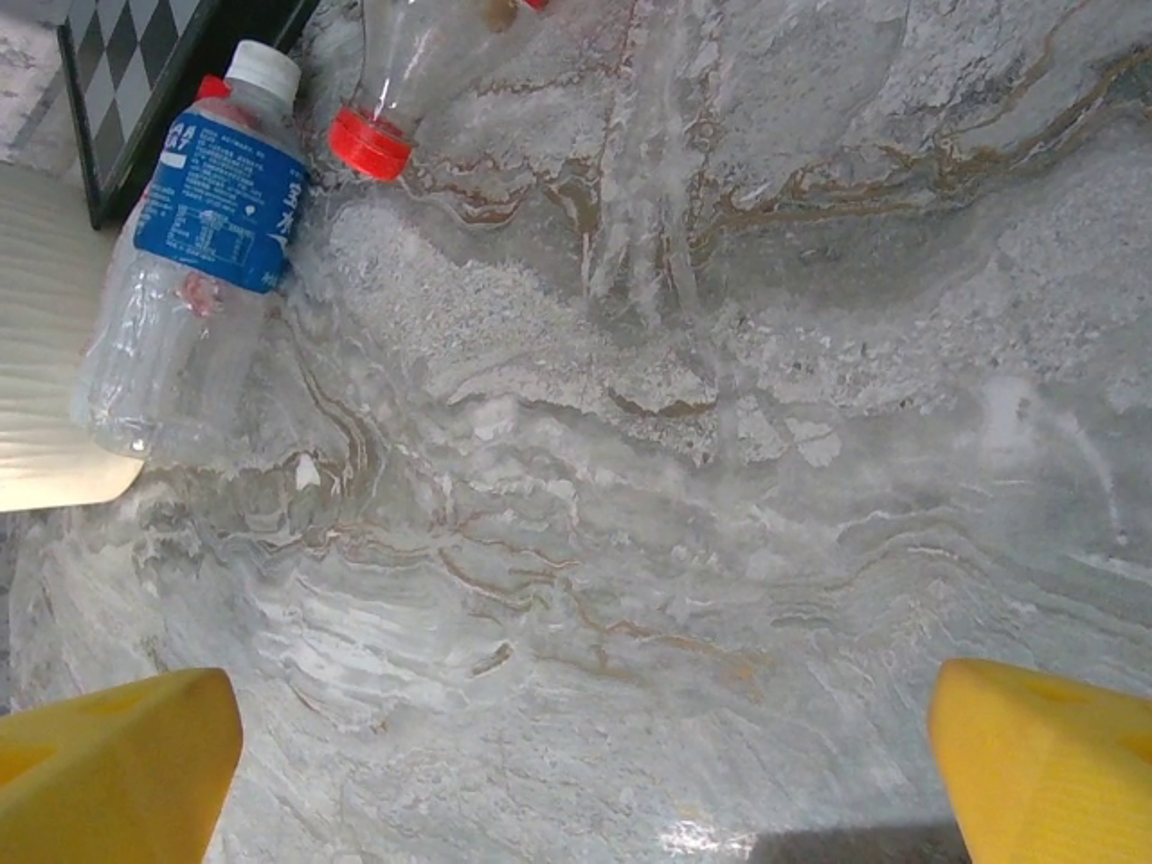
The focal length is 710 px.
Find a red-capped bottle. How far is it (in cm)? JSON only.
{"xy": [404, 72], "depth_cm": 28.0}
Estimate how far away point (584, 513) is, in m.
0.244
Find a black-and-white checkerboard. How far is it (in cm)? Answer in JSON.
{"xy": [126, 72], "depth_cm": 41.1}
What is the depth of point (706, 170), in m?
0.219
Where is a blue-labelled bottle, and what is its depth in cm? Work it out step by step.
Pixel: (197, 252)
Edge pixels: (137, 457), (265, 46)
Apparent span = sqrt((265 - 137)^2 + (457 - 46)^2) = 430 px
Real span ≈ 21.1 cm
Distance from the camera = focal length * real span / apparent span = 710 * 21.1 / 430 = 34.8 cm
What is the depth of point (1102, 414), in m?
0.155
